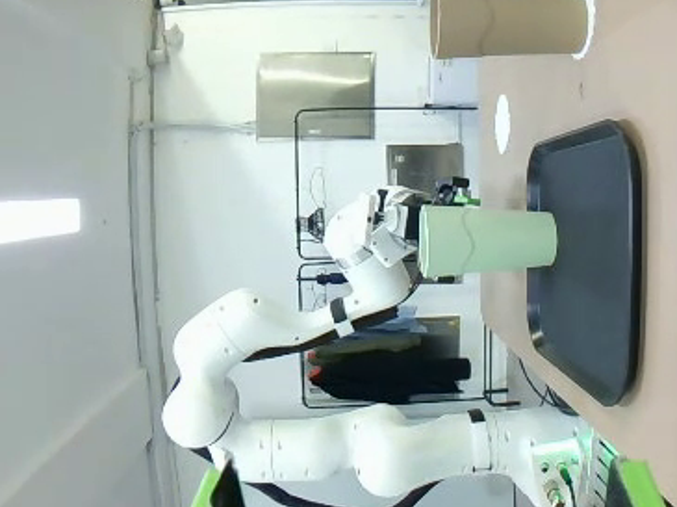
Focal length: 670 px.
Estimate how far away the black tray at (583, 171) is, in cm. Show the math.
Real span: about 26.3 cm
Edge pixels: (584, 129), (584, 389)
Apparent span = 389 - 129 = 260 px
Depth = focal length * real span / apparent span = 670 * 26.3 / 260 = 67.8 cm
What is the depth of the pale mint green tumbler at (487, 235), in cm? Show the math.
Real span: about 6.9 cm
Edge pixels: (487, 210), (487, 270)
Apparent span = 270 - 210 = 60 px
Depth = focal length * real span / apparent span = 670 * 6.9 / 60 = 77.0 cm
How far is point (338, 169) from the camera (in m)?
4.380
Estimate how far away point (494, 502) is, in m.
4.618
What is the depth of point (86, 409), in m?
3.153
